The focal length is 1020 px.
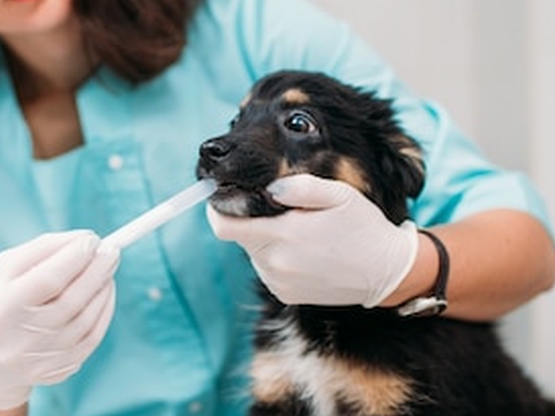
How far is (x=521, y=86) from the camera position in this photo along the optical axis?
2753 mm

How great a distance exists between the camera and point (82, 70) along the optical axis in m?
1.53

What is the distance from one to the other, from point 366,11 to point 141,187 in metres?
2.03

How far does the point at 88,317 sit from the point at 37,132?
1.71 ft

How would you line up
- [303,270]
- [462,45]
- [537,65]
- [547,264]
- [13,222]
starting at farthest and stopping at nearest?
[462,45] > [537,65] > [13,222] > [547,264] > [303,270]

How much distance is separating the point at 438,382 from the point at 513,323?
6.07 ft

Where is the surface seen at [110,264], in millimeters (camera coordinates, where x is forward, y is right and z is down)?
(1084, -178, 61)

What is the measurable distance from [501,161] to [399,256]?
1.98 metres

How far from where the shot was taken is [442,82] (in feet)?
11.0

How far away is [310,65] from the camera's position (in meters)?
1.42

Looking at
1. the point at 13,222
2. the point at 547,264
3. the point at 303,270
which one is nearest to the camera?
the point at 303,270

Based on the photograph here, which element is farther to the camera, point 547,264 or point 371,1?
point 371,1

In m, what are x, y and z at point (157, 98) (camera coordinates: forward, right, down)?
(1.48, -0.17, -0.16)

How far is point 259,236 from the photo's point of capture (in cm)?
102

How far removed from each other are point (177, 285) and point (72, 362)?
32cm

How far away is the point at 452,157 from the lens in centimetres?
134

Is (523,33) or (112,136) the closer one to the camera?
(112,136)

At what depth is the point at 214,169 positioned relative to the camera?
953 millimetres

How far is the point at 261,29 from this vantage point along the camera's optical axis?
1.49 metres

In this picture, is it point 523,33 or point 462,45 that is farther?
point 462,45

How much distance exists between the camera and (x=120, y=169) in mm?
1449

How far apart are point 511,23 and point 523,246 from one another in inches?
69.2

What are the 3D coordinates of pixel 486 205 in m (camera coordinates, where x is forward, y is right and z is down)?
(1.28, 0.25, 0.00)
